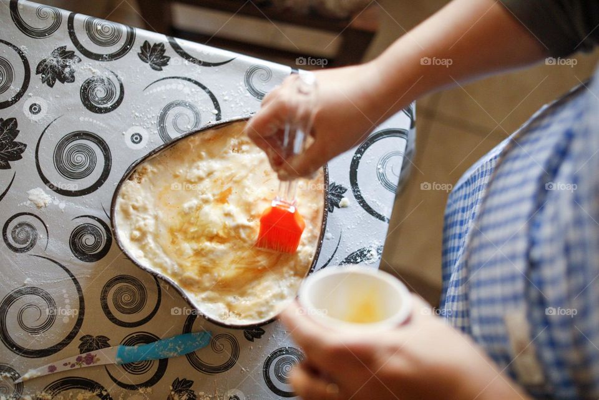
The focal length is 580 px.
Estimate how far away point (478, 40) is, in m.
0.462
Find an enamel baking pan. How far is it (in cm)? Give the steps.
Pixel: (170, 280)
Endpoints: (116, 188), (312, 269)
Size in pixels = √((312 - 116)² + (269 - 188)²) = 212 px
True size ≈ 20.7 cm
Distance from the camera = focal length · true size / size in pixels = 580 · 20.7 / 212 = 56.6 cm
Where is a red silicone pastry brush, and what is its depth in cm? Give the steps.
Pixel: (285, 201)
Endpoints: (276, 250), (307, 72)
Size in pixels = √((307 - 276)² + (250 - 72)²) = 181 px
True size ≈ 17.5 cm
Distance from the camera = focal length · true size / size in pixels = 580 · 17.5 / 181 = 56.1 cm
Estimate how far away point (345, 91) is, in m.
0.486
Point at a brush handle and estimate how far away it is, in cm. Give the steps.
Pixel: (297, 129)
Endpoints: (285, 202), (307, 73)
Size in pixels = √((307 - 285)² + (202 - 73)²) = 131 px
True size ≈ 11.1 cm
Distance from the camera = focal length · true size / size in pixels = 580 · 11.1 / 131 = 49.1 cm
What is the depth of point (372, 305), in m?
0.453
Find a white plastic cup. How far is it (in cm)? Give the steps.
Pixel: (355, 298)
Endpoints: (299, 292), (411, 304)
Size in pixels = √((411 - 299)² + (304 - 292)²) = 113 px
True size ≈ 8.6 cm
Distance from the camera = focal length · true size / size in pixels = 580 · 8.6 / 113 = 44.1 cm
